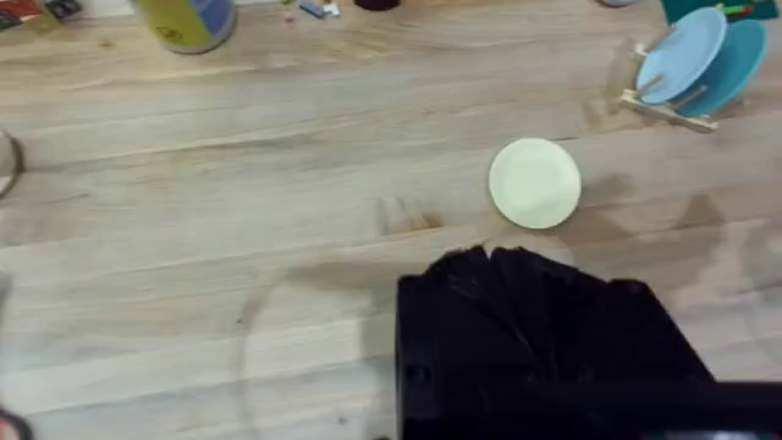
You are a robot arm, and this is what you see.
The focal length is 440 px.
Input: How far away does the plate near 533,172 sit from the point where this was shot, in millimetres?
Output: 558 mm.
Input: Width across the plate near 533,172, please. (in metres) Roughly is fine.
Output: 0.11 m.
